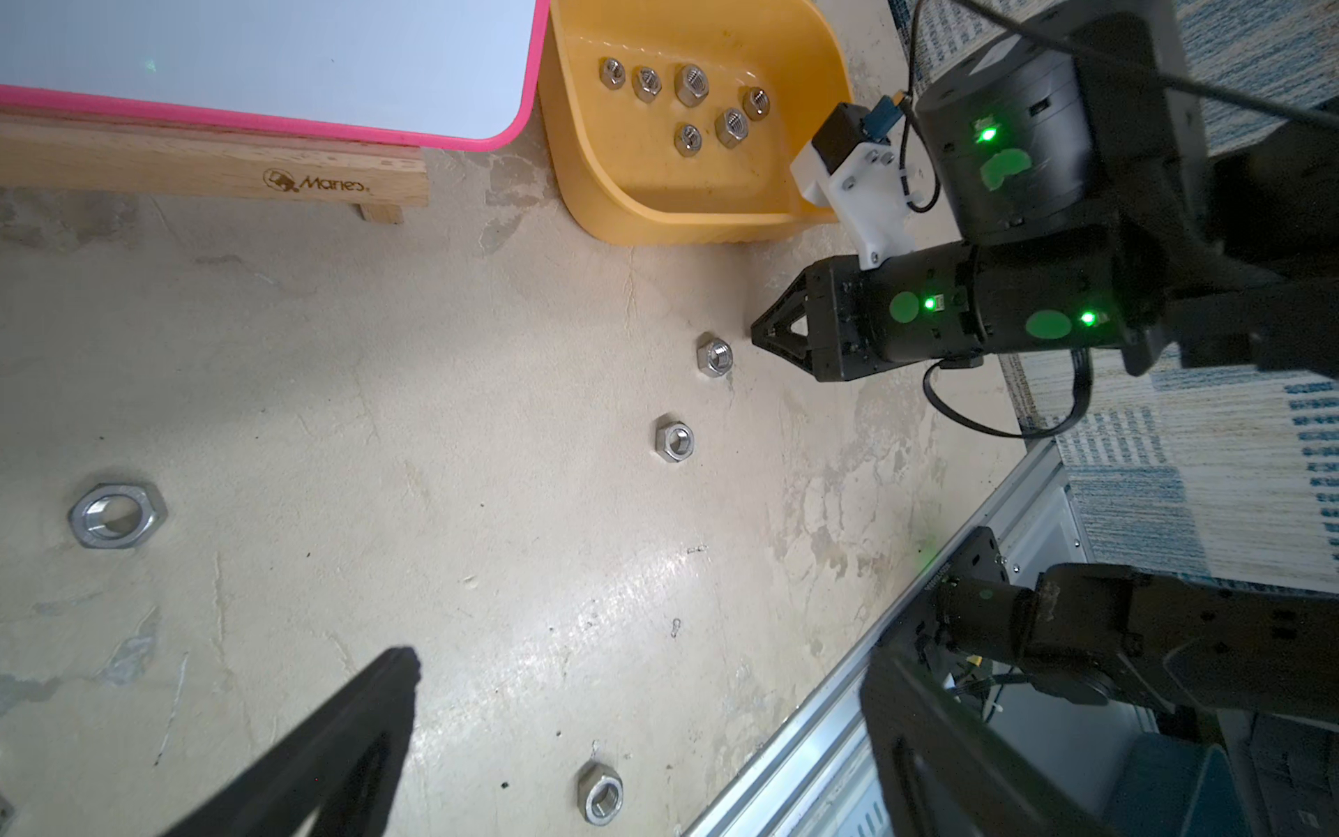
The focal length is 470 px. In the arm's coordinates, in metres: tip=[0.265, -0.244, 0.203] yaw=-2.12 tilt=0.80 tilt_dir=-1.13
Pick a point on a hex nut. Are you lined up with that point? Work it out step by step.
Hex nut: at (676, 443)
Where the gripper would land if it went straight down: (480, 563)
Error right in the image: about 0.125 m
Error up in the image: about 0.066 m
Image right, in the arm's axes = (cos(yaw), sin(yaw)) = (cos(-2.12), sin(-2.12)) = (-0.522, -0.853)
Image up, in the arm's axes = (-sin(yaw), cos(yaw)) = (0.853, -0.522)
Move = error right * image right + error up * image up = 0.125 * (-0.522, -0.853) + 0.066 * (0.853, -0.522) = (-0.009, -0.141) m
New position = tip + move = (0.265, -0.244) + (-0.009, -0.141) = (0.256, -0.385) m
Distance to move = sqrt((-0.009)^2 + (-0.141)^2) = 0.141 m
Lined up (within 0.02 m)? 0.141 >= 0.02, so no
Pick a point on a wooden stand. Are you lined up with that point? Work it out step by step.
Wooden stand: at (95, 149)
Where the gripper would land if it went straight down: (480, 563)
Error right in the image: about -0.142 m
Error up in the image: about 0.140 m
Image right, in the arm's axes = (cos(yaw), sin(yaw)) = (cos(-2.12), sin(-2.12)) = (-0.522, -0.853)
Image up, in the arm's axes = (-sin(yaw), cos(yaw)) = (0.853, -0.522)
Move = error right * image right + error up * image up = -0.142 * (-0.522, -0.853) + 0.140 * (0.853, -0.522) = (0.194, 0.048) m
New position = tip + move = (0.265, -0.244) + (0.194, 0.048) = (0.459, -0.196) m
Distance to move = sqrt(0.194^2 + 0.048^2) = 0.200 m
Lined up (within 0.02 m)? 0.200 >= 0.02, so no
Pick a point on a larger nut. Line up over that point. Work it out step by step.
Larger nut: at (732, 126)
Where the gripper would land if it went straight down: (480, 563)
Error right in the image: about 0.170 m
Error up in the image: about 0.301 m
Image right, in the arm's axes = (cos(yaw), sin(yaw)) = (cos(-2.12), sin(-2.12)) = (-0.522, -0.853)
Image up, in the arm's axes = (-sin(yaw), cos(yaw)) = (0.853, -0.522)
Move = error right * image right + error up * image up = 0.170 * (-0.522, -0.853) + 0.301 * (0.853, -0.522) = (0.168, -0.302) m
New position = tip + move = (0.265, -0.244) + (0.168, -0.302) = (0.433, -0.546) m
Distance to move = sqrt(0.168^2 + (-0.302)^2) = 0.346 m
Lined up before the move (within 0.02 m)? 0.346 >= 0.02, so no
